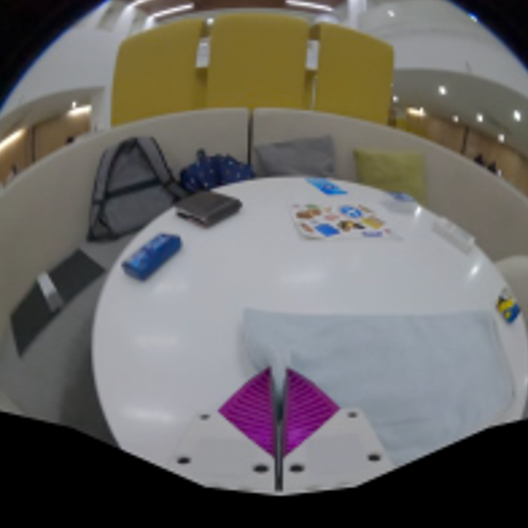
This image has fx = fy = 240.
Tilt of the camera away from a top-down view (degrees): 52
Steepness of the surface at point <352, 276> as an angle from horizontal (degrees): 0
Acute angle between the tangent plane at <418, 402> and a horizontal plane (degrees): 3
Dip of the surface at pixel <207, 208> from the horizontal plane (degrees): 4
